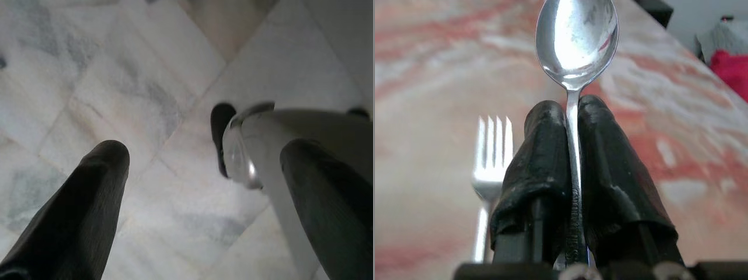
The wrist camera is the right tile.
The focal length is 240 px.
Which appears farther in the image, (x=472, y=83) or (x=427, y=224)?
(x=472, y=83)

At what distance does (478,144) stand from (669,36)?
32.2cm

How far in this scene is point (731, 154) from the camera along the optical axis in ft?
0.639

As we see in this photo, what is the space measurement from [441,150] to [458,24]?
0.241m

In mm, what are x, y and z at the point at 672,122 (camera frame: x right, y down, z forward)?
(103, -16, 218)

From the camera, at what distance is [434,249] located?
0.126 meters

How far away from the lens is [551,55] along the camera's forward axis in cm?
11.9

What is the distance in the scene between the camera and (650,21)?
39.2 centimetres

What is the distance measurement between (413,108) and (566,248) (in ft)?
0.655

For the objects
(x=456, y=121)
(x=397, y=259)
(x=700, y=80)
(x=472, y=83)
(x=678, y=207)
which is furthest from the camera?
(x=700, y=80)

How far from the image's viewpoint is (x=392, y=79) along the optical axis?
0.233 m

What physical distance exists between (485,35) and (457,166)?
22.2 centimetres

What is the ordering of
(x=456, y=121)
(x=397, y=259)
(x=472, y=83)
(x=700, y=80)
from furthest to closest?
(x=700, y=80) > (x=472, y=83) > (x=456, y=121) > (x=397, y=259)

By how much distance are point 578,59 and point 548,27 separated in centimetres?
2.3

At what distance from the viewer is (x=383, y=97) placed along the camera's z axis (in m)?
0.213

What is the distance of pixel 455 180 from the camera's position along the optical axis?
6.16 inches

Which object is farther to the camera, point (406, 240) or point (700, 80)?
point (700, 80)

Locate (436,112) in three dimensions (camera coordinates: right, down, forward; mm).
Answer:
(-111, -24, 204)

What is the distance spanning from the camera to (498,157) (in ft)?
0.557

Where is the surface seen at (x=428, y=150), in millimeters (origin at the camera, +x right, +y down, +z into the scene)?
(-100, 8, 174)

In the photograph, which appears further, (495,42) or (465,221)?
(495,42)

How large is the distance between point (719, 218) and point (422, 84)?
0.276 m

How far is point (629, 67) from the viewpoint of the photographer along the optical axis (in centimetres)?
28.2
